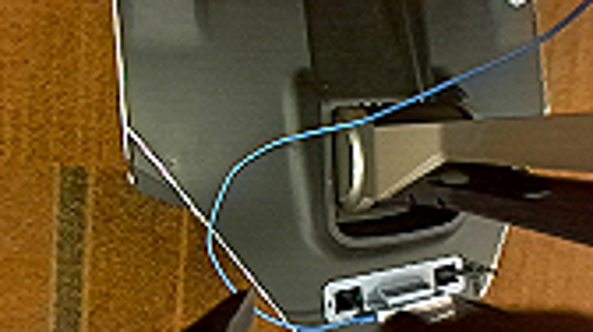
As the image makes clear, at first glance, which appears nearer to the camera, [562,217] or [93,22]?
[562,217]

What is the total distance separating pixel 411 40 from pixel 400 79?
0.207ft

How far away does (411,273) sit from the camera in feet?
1.483

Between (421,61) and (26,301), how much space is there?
32.86 inches

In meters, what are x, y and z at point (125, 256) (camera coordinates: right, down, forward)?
(-0.350, 0.184, 0.654)

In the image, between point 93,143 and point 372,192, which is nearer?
point 372,192

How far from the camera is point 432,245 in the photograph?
46.5cm

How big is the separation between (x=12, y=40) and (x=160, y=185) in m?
0.467

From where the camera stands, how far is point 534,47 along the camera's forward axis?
527mm

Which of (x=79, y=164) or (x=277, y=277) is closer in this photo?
(x=277, y=277)

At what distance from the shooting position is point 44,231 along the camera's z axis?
2.005 feet

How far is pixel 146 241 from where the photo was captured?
663 mm

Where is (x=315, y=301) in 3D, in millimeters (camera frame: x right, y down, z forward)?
(25, 175, 413)

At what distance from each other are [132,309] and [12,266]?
23.1 cm

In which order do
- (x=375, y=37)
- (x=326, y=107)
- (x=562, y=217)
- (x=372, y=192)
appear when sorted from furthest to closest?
(x=375, y=37) > (x=326, y=107) > (x=372, y=192) > (x=562, y=217)

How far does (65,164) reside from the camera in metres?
0.610

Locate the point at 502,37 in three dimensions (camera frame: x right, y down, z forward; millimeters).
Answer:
(334, -209, 516)

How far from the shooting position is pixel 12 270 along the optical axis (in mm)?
603

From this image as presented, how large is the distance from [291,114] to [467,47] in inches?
12.20

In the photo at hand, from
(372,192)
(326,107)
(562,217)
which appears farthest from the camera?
(326,107)

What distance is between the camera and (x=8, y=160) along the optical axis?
585 mm

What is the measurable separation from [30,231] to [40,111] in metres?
0.228

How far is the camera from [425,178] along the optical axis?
0.962 ft
